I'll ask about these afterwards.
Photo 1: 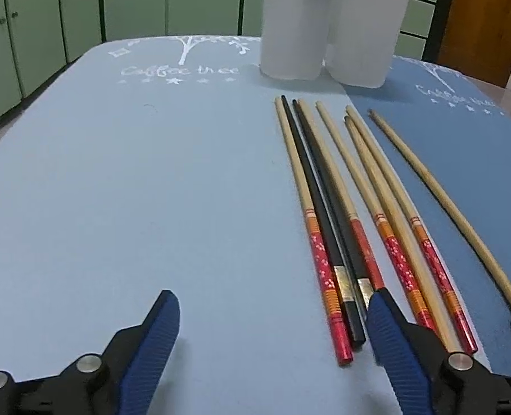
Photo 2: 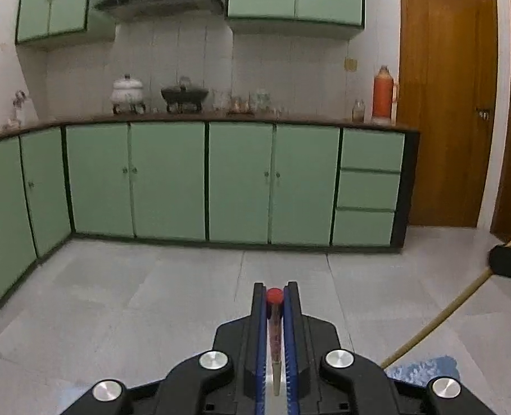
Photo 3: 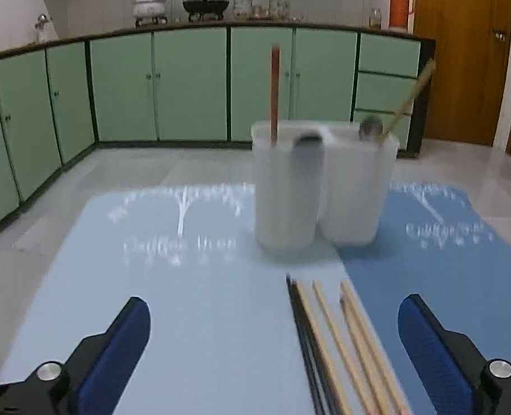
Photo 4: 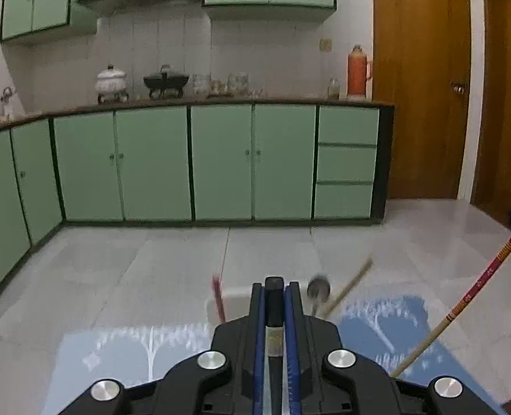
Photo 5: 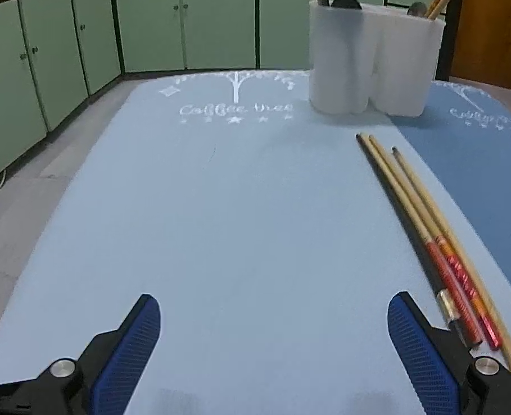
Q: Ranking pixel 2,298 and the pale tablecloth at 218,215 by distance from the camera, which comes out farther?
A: Checking pixel 2,298 against the pale tablecloth at 218,215, the farther from the camera turns out to be pixel 2,298.
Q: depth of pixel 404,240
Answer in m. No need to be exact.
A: Along the camera's viewing axis, pixel 404,240 is 0.22 m out.
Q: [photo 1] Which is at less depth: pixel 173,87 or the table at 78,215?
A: Of pixel 173,87 and the table at 78,215, the lower depth value goes to the table at 78,215.
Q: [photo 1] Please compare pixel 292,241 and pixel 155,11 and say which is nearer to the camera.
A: When pixel 292,241 and pixel 155,11 are compared by distance to the camera, the closer is pixel 292,241.
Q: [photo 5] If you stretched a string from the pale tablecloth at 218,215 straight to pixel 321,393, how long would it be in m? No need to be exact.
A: The estimated distance from pixel 321,393 to the pale tablecloth at 218,215 is 0.14 m.
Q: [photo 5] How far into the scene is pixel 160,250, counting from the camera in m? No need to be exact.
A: The image puts pixel 160,250 at a depth of 0.22 m.
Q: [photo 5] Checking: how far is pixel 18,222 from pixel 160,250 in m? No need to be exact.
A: The segment joining pixel 18,222 and pixel 160,250 has a length of 1.14 m.
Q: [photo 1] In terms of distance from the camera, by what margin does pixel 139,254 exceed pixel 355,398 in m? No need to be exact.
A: Subtracting the depth of pixel 355,398 from that of pixel 139,254 gives 0.05 m.
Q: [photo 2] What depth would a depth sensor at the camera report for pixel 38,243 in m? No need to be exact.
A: Pixel 38,243 lies at roughly 1.68 m from the camera.
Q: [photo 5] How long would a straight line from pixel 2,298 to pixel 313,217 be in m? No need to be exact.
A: Pixel 313,217 lies at a distance from pixel 2,298 of about 0.98 m.
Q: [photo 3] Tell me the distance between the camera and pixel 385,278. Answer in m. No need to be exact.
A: From the lens, pixel 385,278 is about 0.33 m away.
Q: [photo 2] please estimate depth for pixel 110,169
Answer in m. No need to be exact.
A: Pixel 110,169 appears at a camera distance of 1.95 m.
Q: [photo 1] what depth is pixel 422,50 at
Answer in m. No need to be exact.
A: The scene depth at pixel 422,50 is 1.72 m.
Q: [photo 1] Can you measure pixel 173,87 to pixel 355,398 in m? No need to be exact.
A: Taking depth into account, pixel 173,87 and pixel 355,398 are 0.30 m apart.
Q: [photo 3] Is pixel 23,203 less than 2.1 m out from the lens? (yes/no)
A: yes
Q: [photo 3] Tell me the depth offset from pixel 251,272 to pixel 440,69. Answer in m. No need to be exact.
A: The additional distance from the camera to pixel 440,69, beyond pixel 251,272, is 1.85 m.
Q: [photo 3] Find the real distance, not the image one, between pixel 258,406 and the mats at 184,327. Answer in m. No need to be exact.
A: A straight line from pixel 258,406 to the mats at 184,327 would be 0.10 m long.
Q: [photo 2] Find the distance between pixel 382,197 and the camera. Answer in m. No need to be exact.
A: Pixel 382,197 sits 1.91 m from the camera.
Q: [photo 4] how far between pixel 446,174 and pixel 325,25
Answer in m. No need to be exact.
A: Pixel 325,25 lies at a distance from pixel 446,174 of about 1.58 m.
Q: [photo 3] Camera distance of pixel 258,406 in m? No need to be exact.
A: From the look of it, pixel 258,406 is 0.21 m from the camera.
